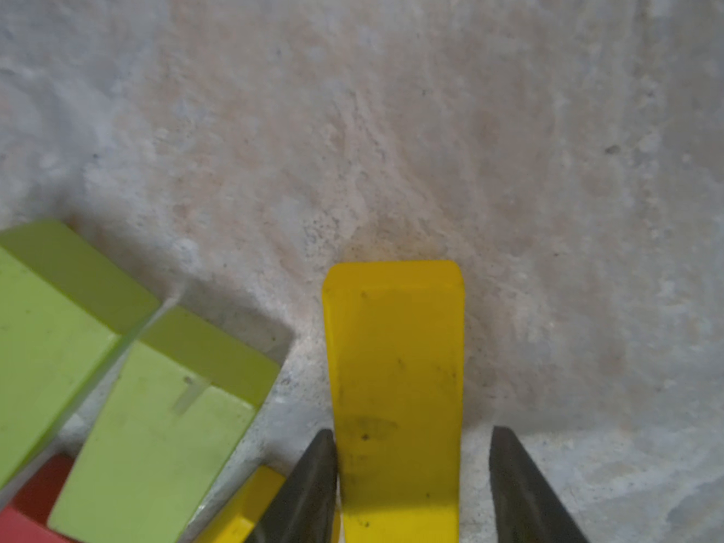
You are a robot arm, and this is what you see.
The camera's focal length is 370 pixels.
Putting the yellow block at pixel column 395, row 369 and the lime blocks in a lunchbox without changing their sideways order in the image, on which side does the yellow block at pixel column 395, row 369 end up: right or left?
Answer: right
Dragging the mouse pointer from the yellow block at pixel column 395, row 369 to the lime blocks in this image, which way would it move, left or right?
Answer: left
